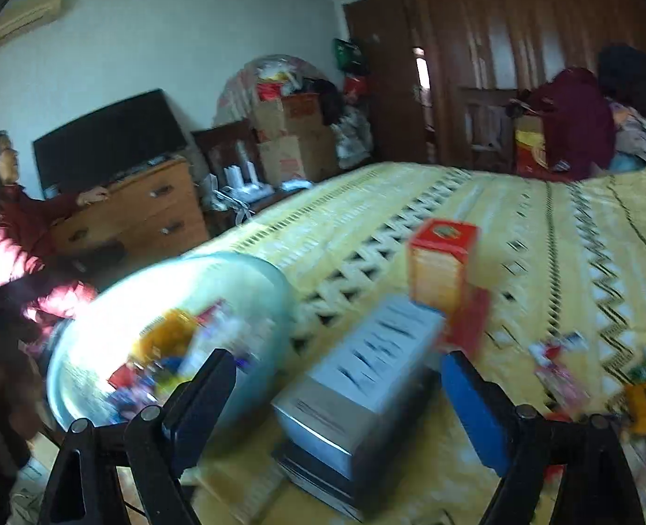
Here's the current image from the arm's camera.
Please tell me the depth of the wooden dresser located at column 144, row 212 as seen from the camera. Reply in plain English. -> The camera is 42.1 inches from the wooden dresser located at column 144, row 212.
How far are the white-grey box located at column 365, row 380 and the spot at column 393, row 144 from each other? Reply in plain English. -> Somewhere around 102.7 inches.
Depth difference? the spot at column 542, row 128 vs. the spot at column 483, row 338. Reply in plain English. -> The spot at column 542, row 128 sits 27.8 inches further back.
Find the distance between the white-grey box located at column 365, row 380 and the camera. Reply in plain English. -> About 7.3 inches from the camera.
